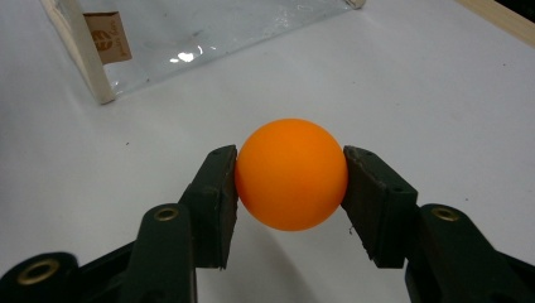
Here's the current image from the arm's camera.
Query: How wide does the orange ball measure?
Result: 32 millimeters.
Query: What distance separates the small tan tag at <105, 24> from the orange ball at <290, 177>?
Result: 142 millimeters.
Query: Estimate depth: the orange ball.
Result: 70 millimeters.
